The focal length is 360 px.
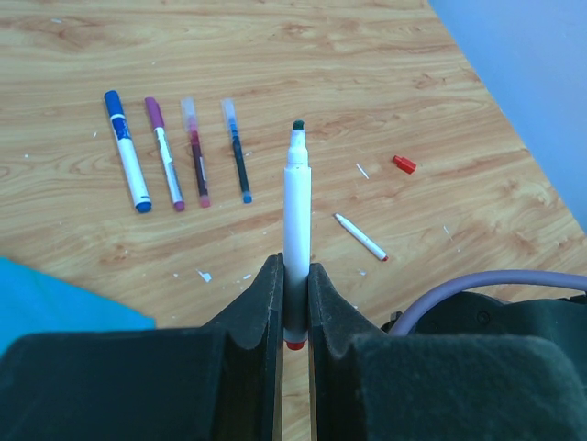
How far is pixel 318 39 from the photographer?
56.6 cm

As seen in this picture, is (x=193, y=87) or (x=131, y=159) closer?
(x=131, y=159)

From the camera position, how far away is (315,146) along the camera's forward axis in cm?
47.4

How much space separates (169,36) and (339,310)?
0.49 meters

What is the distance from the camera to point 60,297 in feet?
0.93

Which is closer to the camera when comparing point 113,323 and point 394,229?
point 113,323

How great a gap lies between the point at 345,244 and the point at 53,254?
296 millimetres

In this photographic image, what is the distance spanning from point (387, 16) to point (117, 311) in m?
0.67

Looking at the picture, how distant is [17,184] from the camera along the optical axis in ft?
1.08

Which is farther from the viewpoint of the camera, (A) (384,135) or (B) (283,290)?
(A) (384,135)

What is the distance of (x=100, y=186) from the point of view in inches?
13.95

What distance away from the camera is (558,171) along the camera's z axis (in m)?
0.67

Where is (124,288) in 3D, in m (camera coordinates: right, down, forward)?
(-0.160, 0.059, 0.325)

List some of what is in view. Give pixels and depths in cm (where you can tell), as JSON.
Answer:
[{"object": "thin white stick", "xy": [360, 237], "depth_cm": 43.2}, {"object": "white pen", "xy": [295, 211], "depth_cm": 12.1}, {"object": "blue-capped pen", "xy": [127, 152], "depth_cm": 36.3}, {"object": "clear cap", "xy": [230, 113]}, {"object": "pinkish pen", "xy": [196, 152], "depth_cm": 39.8}, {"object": "purple-capped pen", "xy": [165, 155], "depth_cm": 38.2}]

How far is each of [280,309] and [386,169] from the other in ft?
1.39

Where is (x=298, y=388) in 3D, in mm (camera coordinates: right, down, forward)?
(-1, 158, 343)

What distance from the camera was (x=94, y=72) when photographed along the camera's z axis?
403 millimetres

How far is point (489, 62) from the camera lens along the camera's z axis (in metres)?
0.72
